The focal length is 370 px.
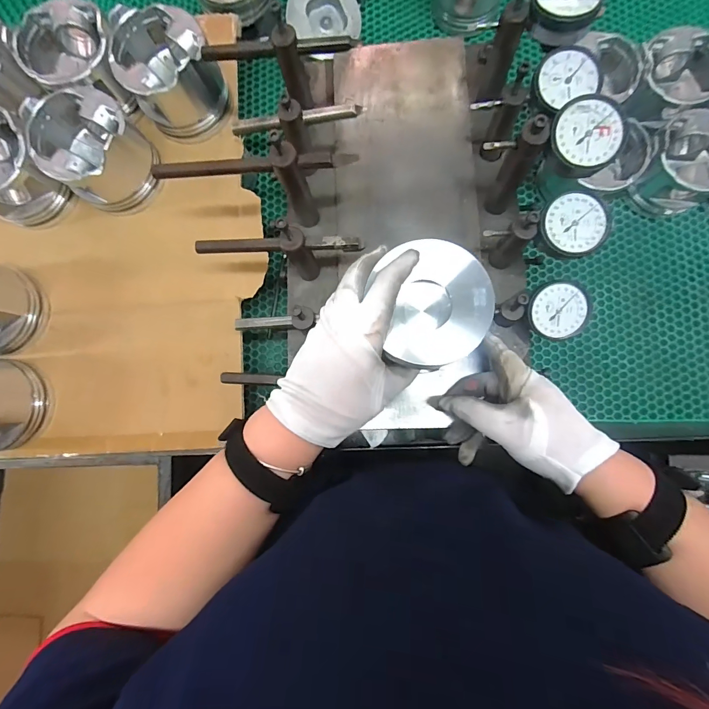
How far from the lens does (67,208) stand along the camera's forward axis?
453 mm

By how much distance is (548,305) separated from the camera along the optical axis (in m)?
0.349

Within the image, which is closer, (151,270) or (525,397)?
(525,397)

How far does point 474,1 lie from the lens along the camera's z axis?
0.506m

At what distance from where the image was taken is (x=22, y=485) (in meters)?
1.081

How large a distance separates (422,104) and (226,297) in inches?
12.08

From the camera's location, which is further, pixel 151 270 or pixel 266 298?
pixel 266 298

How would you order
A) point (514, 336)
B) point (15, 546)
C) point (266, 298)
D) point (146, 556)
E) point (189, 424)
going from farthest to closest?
point (15, 546), point (266, 298), point (189, 424), point (514, 336), point (146, 556)

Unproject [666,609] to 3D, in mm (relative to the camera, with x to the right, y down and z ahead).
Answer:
(159, 130, 191)

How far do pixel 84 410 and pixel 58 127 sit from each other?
1.045 feet

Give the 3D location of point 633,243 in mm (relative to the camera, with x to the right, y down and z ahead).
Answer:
(398, -159, 532)

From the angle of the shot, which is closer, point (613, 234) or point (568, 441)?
point (568, 441)

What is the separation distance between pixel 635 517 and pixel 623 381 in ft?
1.017

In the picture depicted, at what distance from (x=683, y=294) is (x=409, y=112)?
1.492 feet

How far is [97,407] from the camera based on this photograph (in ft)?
1.436

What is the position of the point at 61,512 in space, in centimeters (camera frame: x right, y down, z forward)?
(-91.2, 49.0, 116.1)

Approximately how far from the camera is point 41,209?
1.435ft

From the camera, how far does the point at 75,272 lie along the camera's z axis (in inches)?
18.03

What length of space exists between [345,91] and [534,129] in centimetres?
24.1

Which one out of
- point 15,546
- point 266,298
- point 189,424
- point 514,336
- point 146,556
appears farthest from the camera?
point 15,546

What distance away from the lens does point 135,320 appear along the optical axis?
17.29 inches

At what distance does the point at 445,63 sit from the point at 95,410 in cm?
56.3

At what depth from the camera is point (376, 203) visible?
410 millimetres
